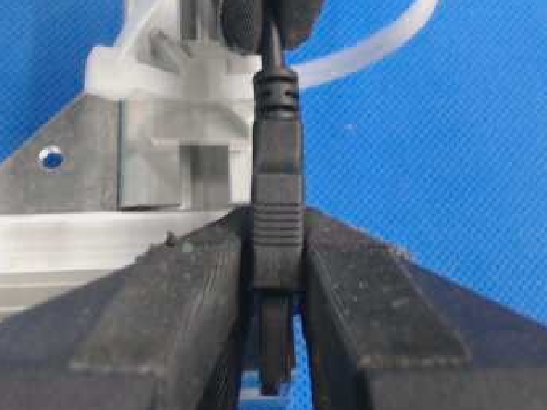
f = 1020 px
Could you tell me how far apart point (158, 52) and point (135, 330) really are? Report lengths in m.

0.10 meters.

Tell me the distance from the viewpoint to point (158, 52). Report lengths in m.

0.18 meters.

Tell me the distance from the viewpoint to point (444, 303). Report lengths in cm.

10 centimeters.

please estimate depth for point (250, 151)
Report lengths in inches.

7 inches.

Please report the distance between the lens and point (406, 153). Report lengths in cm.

22 centimeters.

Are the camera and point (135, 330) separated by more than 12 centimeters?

Nope.

